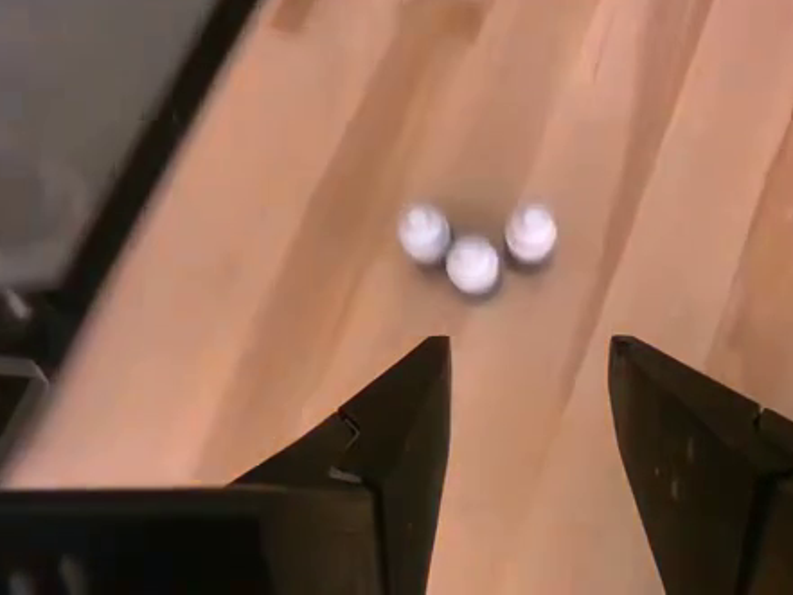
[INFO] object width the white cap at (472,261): 2 centimeters
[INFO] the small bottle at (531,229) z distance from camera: 19 centimeters
